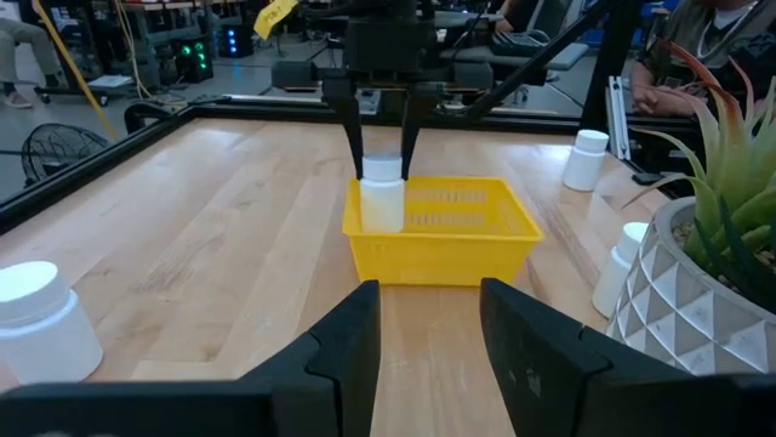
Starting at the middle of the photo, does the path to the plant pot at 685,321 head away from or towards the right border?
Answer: Towards
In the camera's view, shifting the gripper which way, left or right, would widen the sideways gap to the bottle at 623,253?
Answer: Left
